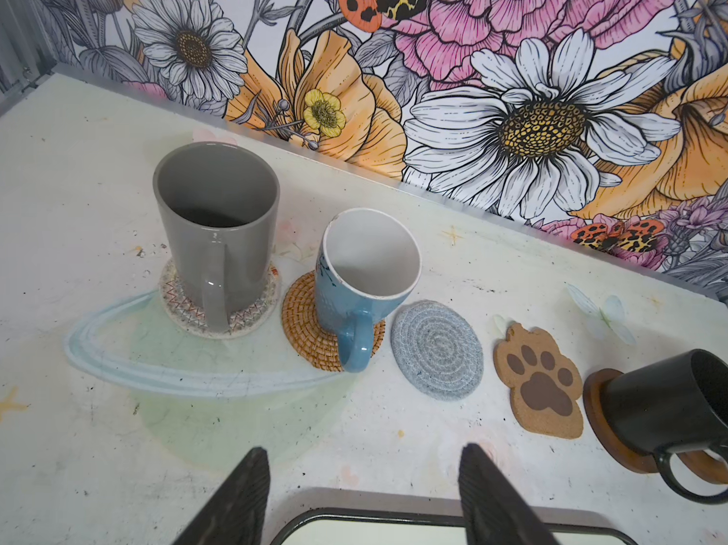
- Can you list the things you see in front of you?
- I see mugs, several coasters, a floral-patterned backdrop, a painted white surface and part of a dark-rimmed object at the bottom edge.
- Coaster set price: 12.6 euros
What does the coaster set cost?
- 12.6 euros
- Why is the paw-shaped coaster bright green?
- The paw-shaped coaster isn't green; it is brown with darker brown pads.
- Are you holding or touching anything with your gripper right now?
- No, my gripper's fingers are open with nothing between them.
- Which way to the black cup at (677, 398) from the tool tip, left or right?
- Right
